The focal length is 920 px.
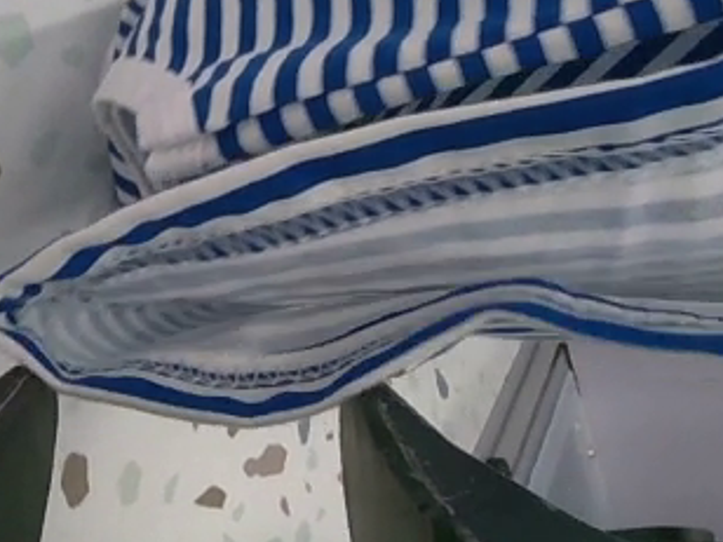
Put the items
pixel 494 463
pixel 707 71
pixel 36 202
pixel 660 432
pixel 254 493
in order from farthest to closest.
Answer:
1. pixel 660 432
2. pixel 494 463
3. pixel 254 493
4. pixel 36 202
5. pixel 707 71

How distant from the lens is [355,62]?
0.507ft

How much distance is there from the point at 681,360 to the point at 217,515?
48.8 cm

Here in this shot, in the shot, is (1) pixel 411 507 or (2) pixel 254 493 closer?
(1) pixel 411 507

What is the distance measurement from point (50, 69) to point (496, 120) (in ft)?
0.65

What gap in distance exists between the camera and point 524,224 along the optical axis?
132 millimetres

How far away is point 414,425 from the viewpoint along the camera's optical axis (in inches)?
4.58

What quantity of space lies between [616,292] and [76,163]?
20.4 cm

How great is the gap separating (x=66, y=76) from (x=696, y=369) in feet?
1.86

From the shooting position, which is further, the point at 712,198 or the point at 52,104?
the point at 52,104

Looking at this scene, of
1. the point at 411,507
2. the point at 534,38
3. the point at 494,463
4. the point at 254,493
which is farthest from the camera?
the point at 494,463

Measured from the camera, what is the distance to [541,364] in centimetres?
70.3

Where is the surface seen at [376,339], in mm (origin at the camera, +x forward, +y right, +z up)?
(148, 2, -11)

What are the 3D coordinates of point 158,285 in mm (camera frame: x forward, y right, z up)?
(147, -33, -2)

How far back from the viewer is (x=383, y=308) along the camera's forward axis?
145 mm

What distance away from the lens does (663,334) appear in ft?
0.45

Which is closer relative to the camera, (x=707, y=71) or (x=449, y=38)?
(x=707, y=71)

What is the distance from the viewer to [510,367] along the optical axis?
64.8 centimetres

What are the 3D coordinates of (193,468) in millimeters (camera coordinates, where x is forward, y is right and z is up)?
(322, -60, -70)

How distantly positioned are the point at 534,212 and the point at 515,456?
51.2cm

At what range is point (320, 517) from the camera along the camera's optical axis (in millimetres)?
396

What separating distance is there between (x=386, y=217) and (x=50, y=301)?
59mm

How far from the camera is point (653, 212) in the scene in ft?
0.41
